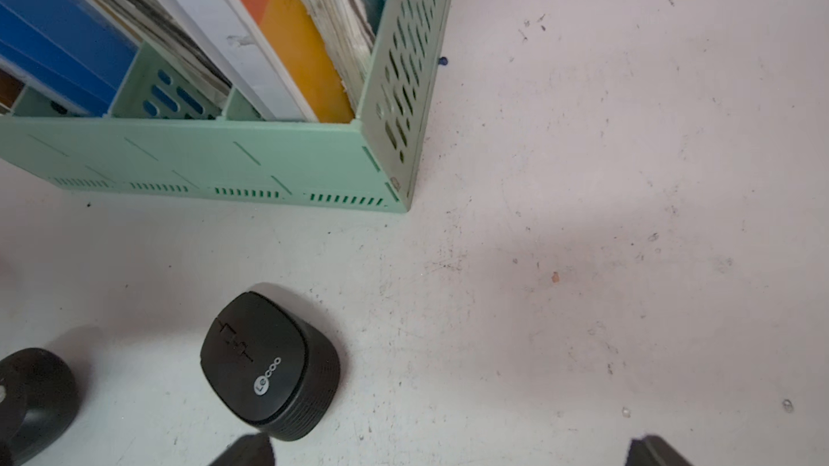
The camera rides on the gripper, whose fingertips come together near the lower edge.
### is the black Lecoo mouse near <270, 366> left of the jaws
Yes.

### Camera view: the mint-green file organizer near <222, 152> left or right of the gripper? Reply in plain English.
Compared with the jaws, the mint-green file organizer near <222, 152> is off to the left.

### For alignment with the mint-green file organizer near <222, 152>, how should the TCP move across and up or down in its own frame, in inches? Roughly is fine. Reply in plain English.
Aligning the claw with the mint-green file organizer near <222, 152> in the end effector's frame takes 6 inches to the left and 1 inch up.

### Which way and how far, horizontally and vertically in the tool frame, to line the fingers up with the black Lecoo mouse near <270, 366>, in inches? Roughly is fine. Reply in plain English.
The sideways and vertical offset from the gripper's axis to the black Lecoo mouse near <270, 366> is 4 inches to the left and 3 inches down.

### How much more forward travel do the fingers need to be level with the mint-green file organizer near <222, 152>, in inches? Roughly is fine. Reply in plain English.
The approach depth from the fingertips to the mint-green file organizer near <222, 152> is about 7 inches.

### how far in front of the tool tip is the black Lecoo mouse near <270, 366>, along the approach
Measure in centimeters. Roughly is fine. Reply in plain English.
Depth-wise, along the approach, the black Lecoo mouse near <270, 366> lies in front of the fingers by 10 centimeters.

